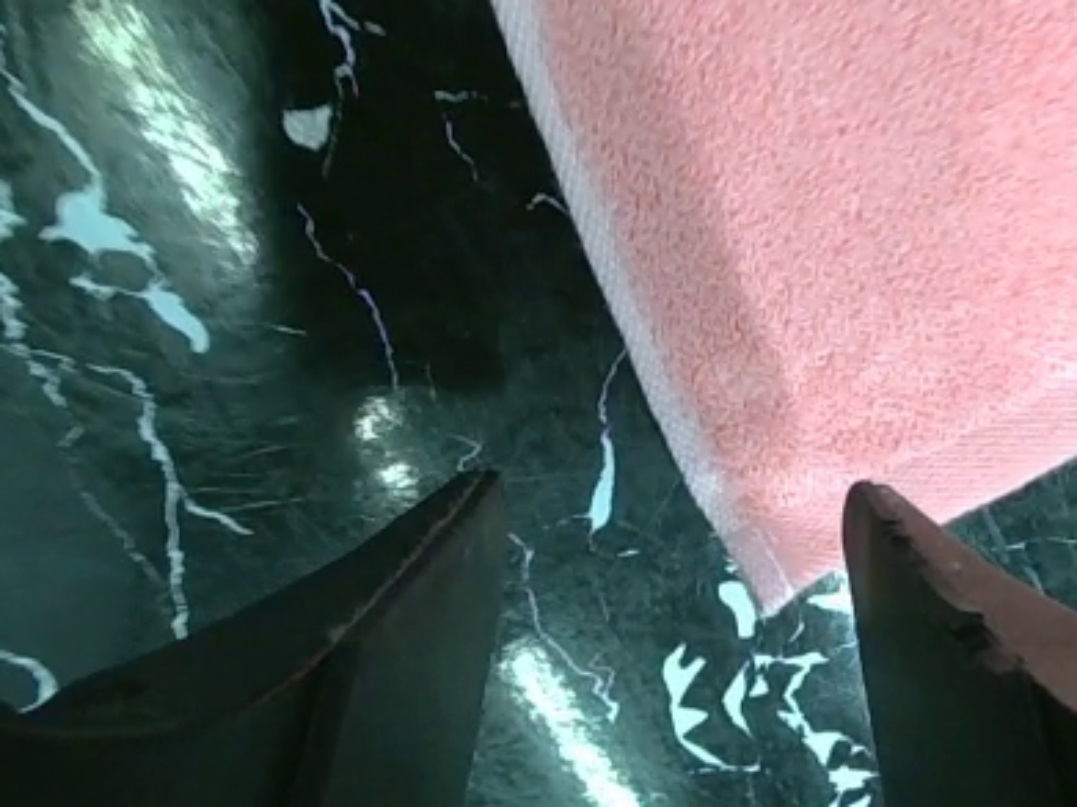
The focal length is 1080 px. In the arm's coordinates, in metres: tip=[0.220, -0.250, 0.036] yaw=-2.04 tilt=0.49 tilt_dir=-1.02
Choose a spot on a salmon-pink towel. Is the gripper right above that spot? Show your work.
Salmon-pink towel: at (1009, 67)
Going straight down, the gripper lands at: (630, 420)
Gap right in the image ≈ 0.052 m
Gap up in the image ≈ 0.057 m
Image right, in the arm's axes = (cos(yaw), sin(yaw)) = (cos(-2.04), sin(-2.04)) = (-0.452, -0.892)
Image up, in the arm's axes = (-sin(yaw), cos(yaw)) = (0.892, -0.452)
Move = gap right × image right + gap up × image up = 0.052 × (-0.452, -0.892) + 0.057 × (0.892, -0.452) = (0.027, -0.072) m
New position = tip + move = (0.220, -0.250) + (0.027, -0.072) = (0.247, -0.322) m
Distance to move = √(0.027² + (-0.072)²) = 0.077 m
Lined up (within 0.02 m)? 0.077 ≥ 0.02, so no
